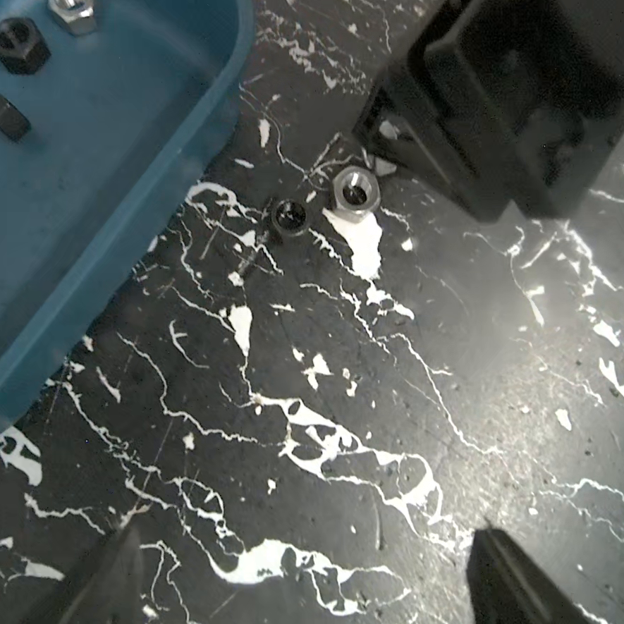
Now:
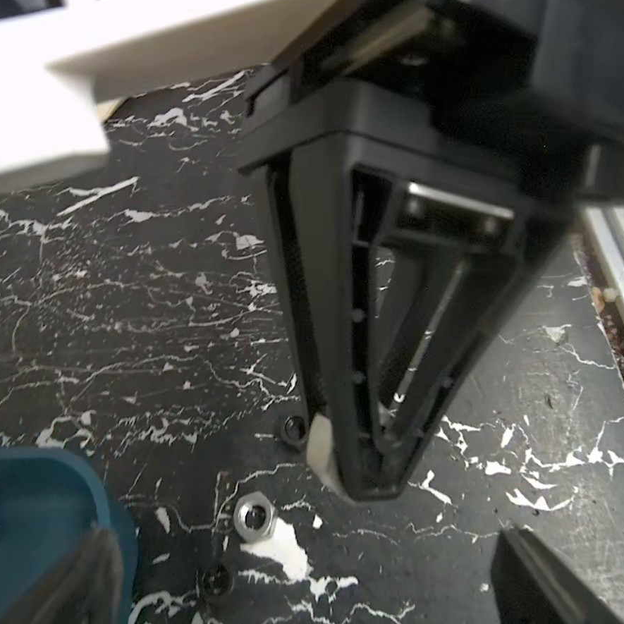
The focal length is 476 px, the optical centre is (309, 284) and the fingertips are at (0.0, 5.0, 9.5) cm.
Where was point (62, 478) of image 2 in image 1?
[198, 11]
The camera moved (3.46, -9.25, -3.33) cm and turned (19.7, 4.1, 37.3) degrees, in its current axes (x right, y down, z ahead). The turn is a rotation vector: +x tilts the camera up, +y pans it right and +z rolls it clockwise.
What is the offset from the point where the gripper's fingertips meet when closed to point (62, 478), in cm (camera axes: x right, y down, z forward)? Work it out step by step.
Same point in image 1: (198, 11)
Lens distortion: small, but non-square pixels can throw off triangulation
Estimated depth ≈ 27.7 cm
Right of the camera ≈ -14.4 cm
Down from the camera ≈ 10.6 cm
Offset = (right, down, depth) - fingertips = (-14.4, 10.6, 27.7) - (0.0, 5.0, 9.5) = (-14.4, 5.6, 18.2) cm
If I closed now, would that point be between the fingertips? no
